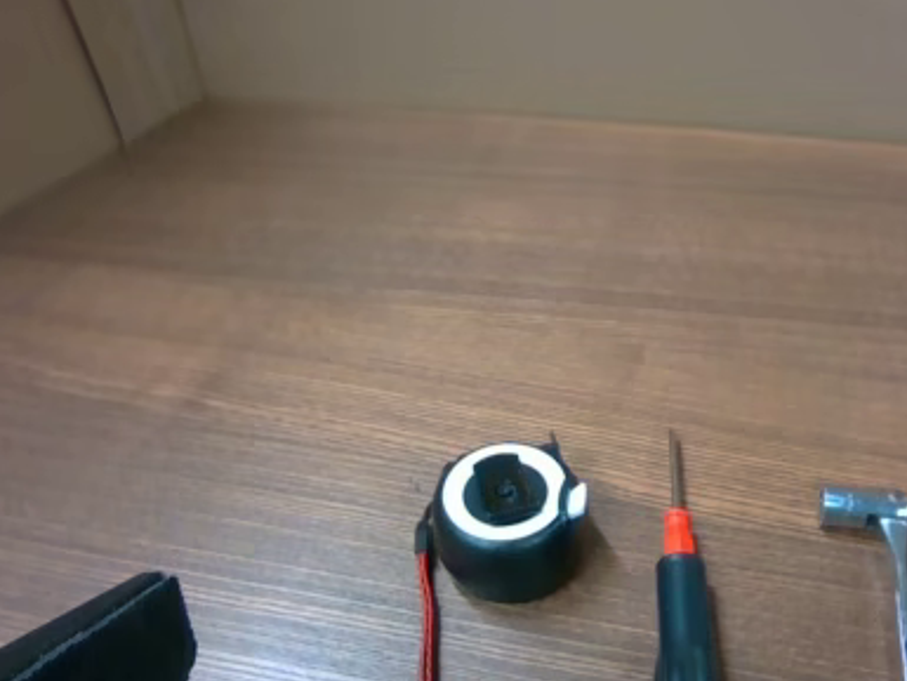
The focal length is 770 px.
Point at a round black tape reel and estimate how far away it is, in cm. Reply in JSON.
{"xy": [512, 498], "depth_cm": 27.3}
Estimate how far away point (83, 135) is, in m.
0.588
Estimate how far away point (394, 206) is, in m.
0.522
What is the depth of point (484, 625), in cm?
26.7
